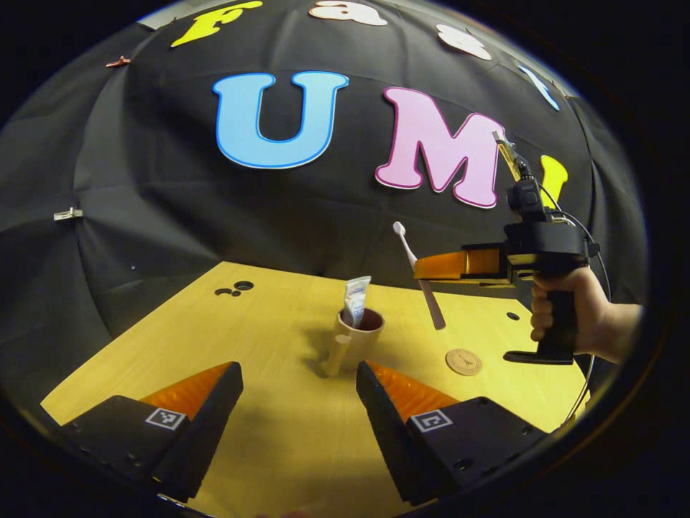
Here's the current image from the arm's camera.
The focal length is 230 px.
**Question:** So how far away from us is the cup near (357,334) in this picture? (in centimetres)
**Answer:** Roughly 31.0 cm from the viewpoint.

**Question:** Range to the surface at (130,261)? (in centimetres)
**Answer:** The depth is 46.8 cm.

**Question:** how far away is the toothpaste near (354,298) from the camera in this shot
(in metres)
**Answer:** It's roughly 0.349 m from the lens.

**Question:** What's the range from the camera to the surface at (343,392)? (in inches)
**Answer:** Roughly 11.5 in.

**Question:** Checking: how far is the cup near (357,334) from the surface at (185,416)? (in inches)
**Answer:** They're about 10.7 in apart.

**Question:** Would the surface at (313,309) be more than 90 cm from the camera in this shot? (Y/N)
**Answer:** N

